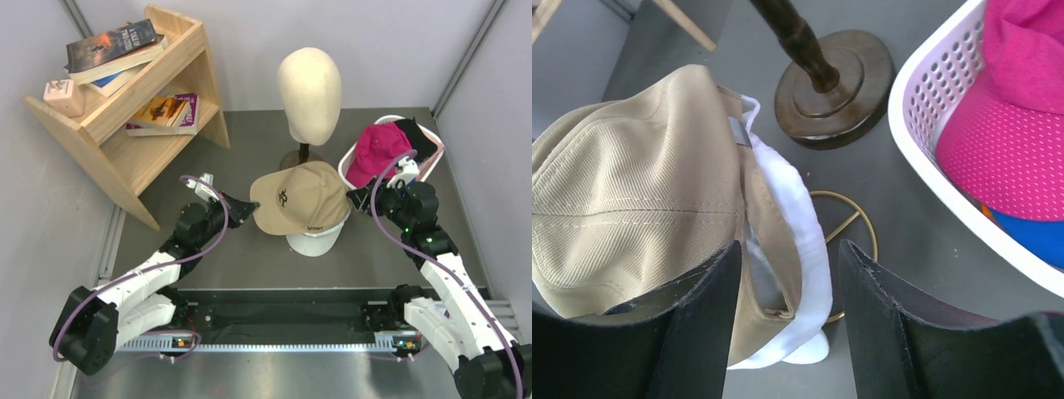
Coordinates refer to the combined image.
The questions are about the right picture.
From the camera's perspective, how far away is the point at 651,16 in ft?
2.395

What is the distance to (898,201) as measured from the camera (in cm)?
33.0

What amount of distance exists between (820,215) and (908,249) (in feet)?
0.337

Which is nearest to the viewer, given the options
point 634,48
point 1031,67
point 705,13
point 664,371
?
point 664,371

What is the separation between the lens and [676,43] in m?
0.637

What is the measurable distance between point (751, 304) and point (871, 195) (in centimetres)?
22.0

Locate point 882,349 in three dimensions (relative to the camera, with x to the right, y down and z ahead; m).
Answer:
(0.020, 0.035, 0.077)

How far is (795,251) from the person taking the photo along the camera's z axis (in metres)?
0.166

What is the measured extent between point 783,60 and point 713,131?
1.159ft

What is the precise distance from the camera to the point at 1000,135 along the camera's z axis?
229 millimetres

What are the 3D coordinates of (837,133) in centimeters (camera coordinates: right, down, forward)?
(4.4, -7.7, 36.6)

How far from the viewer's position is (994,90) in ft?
0.775

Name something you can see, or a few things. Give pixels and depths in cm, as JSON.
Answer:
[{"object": "tan cap", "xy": [632, 191], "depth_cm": 14.4}, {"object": "blue hat", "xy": [1031, 237], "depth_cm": 21.8}]

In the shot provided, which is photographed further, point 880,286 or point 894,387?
point 880,286

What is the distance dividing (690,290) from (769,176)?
0.324 ft

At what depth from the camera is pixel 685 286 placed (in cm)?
9.1

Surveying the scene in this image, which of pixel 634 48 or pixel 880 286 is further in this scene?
pixel 634 48

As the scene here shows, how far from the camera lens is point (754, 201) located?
159 mm
